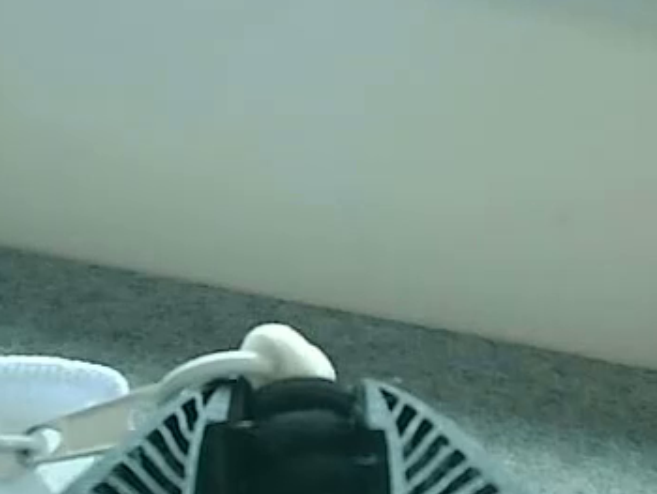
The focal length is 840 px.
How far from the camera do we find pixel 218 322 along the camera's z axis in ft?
1.809

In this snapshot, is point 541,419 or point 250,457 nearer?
point 250,457

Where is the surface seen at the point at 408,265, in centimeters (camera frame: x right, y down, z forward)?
(5.4, 1.3, 56.7)

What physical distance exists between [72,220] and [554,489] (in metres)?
0.346

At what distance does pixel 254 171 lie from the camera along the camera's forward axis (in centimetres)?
54.3

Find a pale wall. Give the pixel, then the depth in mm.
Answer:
(299, 64), 510 mm

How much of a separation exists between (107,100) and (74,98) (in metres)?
0.021

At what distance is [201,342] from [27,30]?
214mm

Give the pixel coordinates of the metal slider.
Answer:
(15, 444)

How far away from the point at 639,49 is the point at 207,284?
1.034ft

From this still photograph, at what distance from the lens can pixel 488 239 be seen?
1.820 ft

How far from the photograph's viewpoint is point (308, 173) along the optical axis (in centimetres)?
54.2

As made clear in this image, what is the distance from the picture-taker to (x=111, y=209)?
0.562 meters

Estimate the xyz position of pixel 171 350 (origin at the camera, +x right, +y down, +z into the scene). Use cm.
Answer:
(-9.4, 6.2, 51.0)

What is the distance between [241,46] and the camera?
50.7 centimetres

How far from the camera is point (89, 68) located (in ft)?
1.705

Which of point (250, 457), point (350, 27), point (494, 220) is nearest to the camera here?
point (250, 457)

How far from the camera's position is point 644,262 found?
0.556 m
